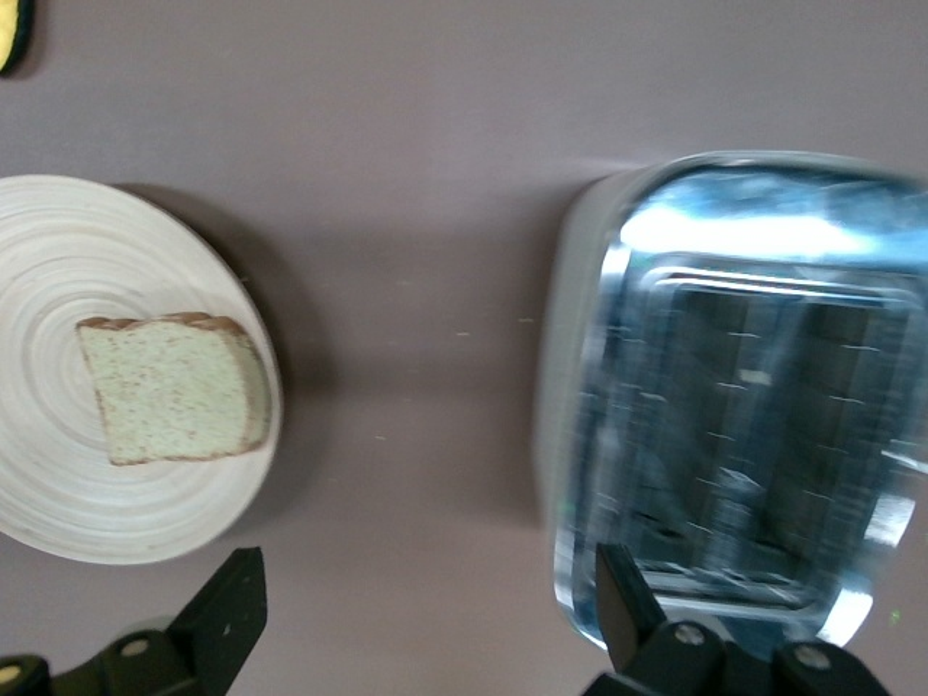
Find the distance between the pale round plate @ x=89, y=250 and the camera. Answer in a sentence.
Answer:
It's 0.405 m away.
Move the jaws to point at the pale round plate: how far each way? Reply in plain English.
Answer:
0.262 m to the left and 0.104 m up, then it's aligned.
